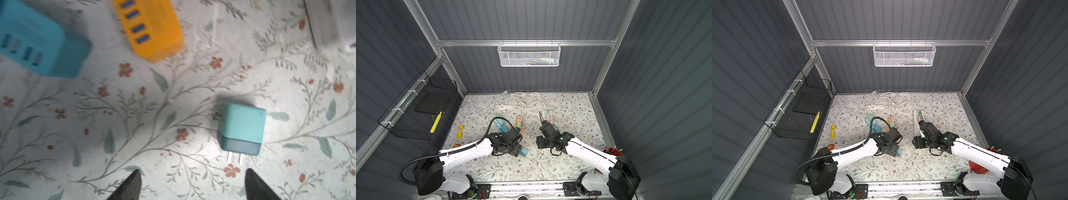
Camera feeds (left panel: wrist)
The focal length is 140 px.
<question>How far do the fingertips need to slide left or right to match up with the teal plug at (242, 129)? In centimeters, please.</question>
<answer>5.1 to the right</answer>
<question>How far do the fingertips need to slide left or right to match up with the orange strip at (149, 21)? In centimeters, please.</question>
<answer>3.7 to the left</answer>
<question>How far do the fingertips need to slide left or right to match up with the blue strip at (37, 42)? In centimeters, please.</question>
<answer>14.1 to the left</answer>
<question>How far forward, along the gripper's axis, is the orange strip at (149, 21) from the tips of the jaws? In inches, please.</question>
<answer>3.1</answer>
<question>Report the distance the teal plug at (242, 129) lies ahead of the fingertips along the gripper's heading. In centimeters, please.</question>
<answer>4.7</answer>
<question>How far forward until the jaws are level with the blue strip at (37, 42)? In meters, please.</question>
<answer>0.074</answer>
